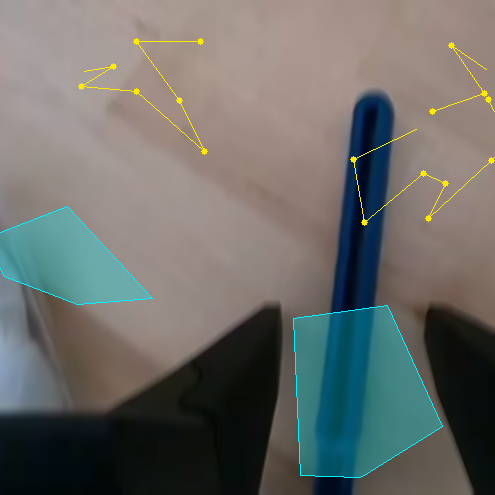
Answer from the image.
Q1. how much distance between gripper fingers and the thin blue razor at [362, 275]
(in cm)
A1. 1.4

